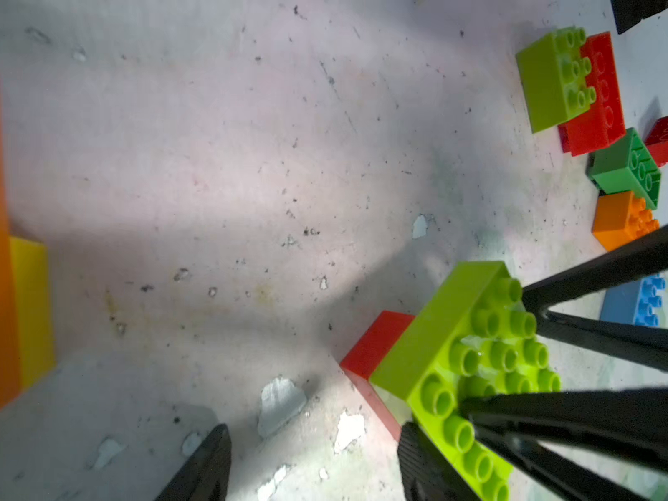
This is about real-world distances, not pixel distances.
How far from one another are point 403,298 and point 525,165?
125mm

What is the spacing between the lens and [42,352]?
64 millimetres

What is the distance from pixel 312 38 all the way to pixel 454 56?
0.274 ft

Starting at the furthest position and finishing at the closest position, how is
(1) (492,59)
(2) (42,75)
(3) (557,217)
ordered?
(3) (557,217) → (1) (492,59) → (2) (42,75)

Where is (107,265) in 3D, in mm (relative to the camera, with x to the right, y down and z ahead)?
(-65, 4, 77)

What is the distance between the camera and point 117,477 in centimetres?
7.4

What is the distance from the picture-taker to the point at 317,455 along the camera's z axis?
0.106 metres

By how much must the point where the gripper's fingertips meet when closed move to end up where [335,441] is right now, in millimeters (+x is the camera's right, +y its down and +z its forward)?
(7, 17, 18)

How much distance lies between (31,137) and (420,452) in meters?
0.130

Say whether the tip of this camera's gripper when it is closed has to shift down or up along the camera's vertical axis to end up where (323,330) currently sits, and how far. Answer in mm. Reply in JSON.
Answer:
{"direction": "up", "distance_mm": 26}

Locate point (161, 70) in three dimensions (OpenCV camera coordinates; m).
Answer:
(-0.054, -0.052, 0.087)

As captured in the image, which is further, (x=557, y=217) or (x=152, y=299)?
(x=557, y=217)

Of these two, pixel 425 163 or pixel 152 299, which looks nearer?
pixel 152 299

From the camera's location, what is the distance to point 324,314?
11.1 cm

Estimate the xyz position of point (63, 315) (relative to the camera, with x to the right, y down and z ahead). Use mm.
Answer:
(-74, 16, 71)

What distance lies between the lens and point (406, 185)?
13.6cm

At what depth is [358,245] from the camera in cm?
12.1

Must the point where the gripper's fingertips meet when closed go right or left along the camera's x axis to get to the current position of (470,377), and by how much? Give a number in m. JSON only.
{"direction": "right", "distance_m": 0.052}

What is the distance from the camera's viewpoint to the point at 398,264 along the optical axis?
131mm

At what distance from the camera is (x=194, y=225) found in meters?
0.089

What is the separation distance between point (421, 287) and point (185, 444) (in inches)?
4.40

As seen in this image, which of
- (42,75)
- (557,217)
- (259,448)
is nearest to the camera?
(42,75)

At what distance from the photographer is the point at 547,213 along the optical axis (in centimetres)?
20.0

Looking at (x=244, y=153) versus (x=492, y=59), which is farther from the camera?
(x=492, y=59)

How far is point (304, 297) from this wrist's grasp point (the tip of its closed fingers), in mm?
42

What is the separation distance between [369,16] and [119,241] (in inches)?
5.13

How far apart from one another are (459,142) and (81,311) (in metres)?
0.173
